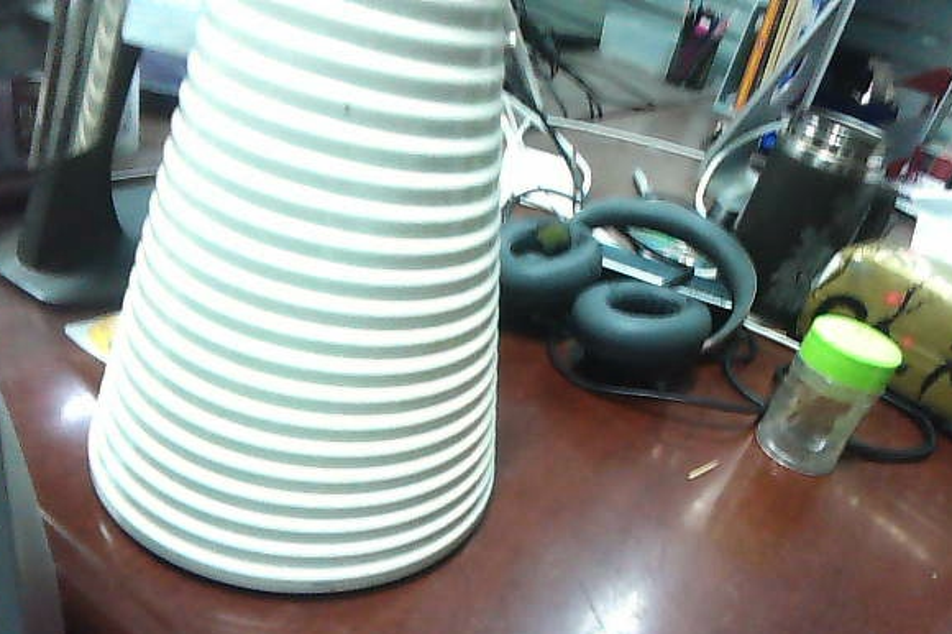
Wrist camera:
Input: What's the range from the camera to the green-lidded jar at [846, 362]?
(A) 0.398 metres
(B) 0.260 metres
Output: A
Input: Length of the green-lidded jar at [846, 362] (longest side)?
(A) 0.009 metres
(B) 0.042 metres
(C) 0.019 metres
(D) 0.091 metres
Output: D
